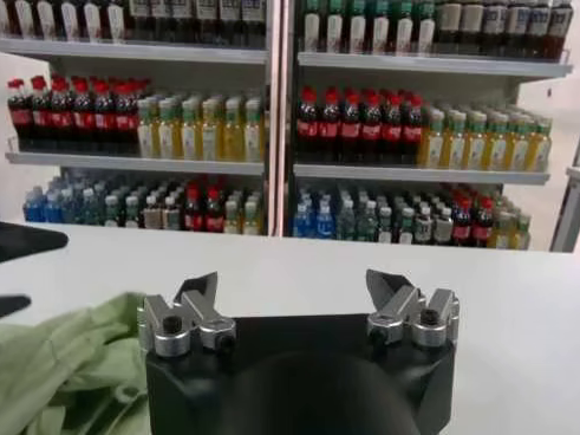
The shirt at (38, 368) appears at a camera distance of 0.29 m.
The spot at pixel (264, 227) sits 1.43 m from the camera.
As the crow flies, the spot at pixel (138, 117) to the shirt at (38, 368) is 1.21 m.
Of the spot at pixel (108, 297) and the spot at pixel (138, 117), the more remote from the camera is the spot at pixel (138, 117).
